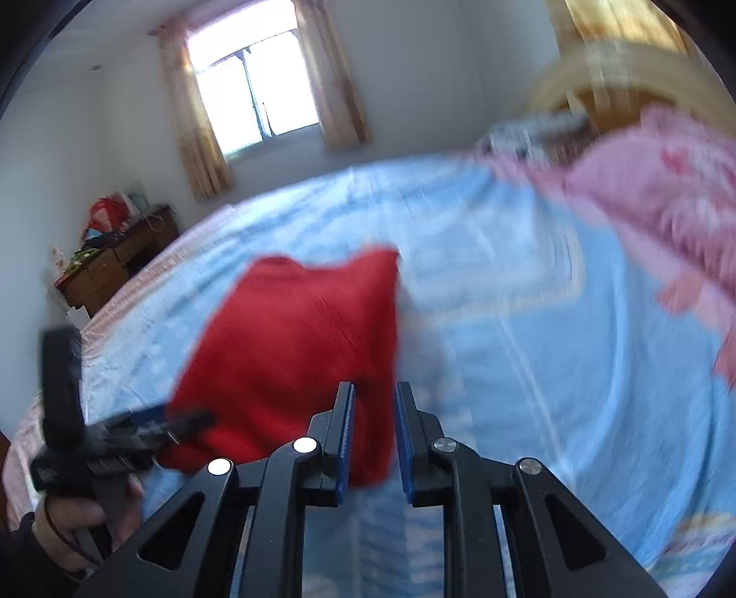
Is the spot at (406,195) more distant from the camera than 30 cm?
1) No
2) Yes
2
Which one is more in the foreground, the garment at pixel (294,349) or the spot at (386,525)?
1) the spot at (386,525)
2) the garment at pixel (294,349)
1
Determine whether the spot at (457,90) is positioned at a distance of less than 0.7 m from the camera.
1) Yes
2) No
2
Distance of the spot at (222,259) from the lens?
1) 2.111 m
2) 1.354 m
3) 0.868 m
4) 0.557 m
4
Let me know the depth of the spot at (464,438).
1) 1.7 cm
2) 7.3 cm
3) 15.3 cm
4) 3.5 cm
3
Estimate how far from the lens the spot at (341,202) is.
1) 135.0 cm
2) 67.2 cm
2
